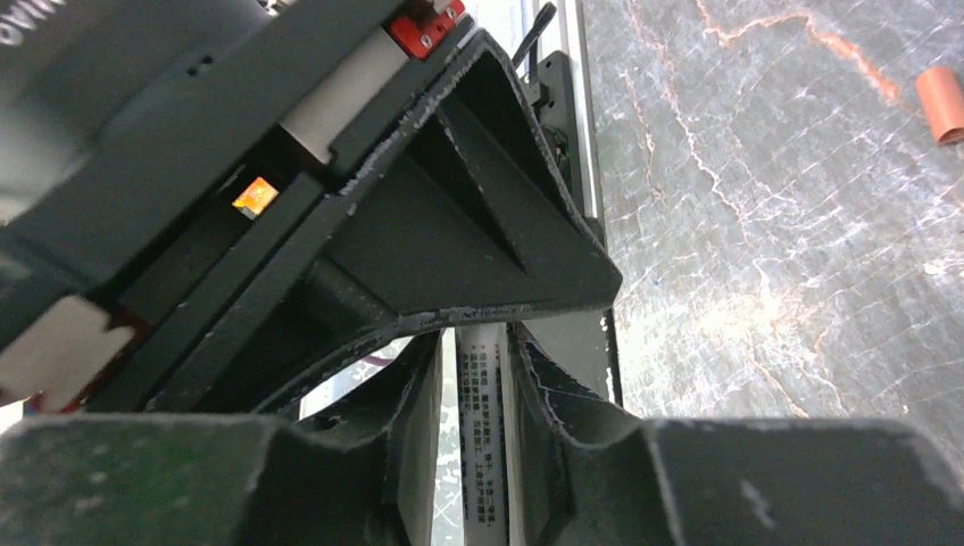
Moving forward 5 centimetres along where it's aimed, does the hand stay short of the orange cap at <938, 88>?
Answer:
Yes
The orange cap at <938, 88> on the left side of the tool?
Answer:
No
